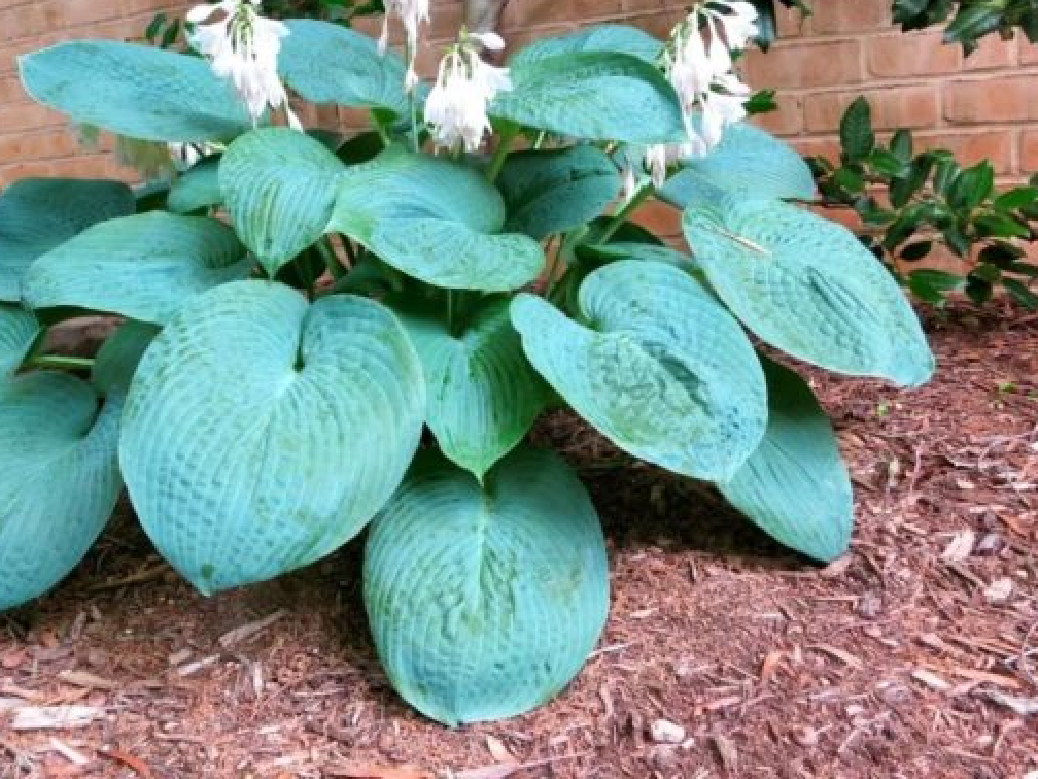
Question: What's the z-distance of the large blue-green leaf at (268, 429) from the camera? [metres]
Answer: 1.15

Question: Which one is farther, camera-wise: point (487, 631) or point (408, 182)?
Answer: point (408, 182)

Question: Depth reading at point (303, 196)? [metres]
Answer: 1.32

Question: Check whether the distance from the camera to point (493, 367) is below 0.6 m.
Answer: no

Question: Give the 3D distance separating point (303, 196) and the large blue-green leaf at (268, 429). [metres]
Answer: 0.28

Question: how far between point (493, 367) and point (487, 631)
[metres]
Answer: 0.26

